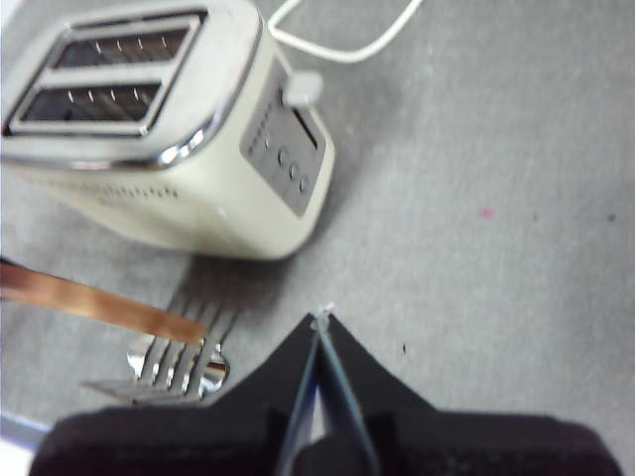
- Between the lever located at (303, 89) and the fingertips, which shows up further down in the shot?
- the fingertips
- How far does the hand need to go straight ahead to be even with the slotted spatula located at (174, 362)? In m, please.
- ~0.238 m
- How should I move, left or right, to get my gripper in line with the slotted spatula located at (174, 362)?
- left
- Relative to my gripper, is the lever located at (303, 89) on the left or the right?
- left
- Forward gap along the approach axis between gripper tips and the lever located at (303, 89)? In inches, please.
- ~8.8 in
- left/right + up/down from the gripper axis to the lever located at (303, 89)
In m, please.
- 0.015 m to the left, 0.054 m up
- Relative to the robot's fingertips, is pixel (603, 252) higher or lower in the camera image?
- higher
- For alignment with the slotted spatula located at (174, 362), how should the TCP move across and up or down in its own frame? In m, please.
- 0.142 m to the left, 0.192 m down
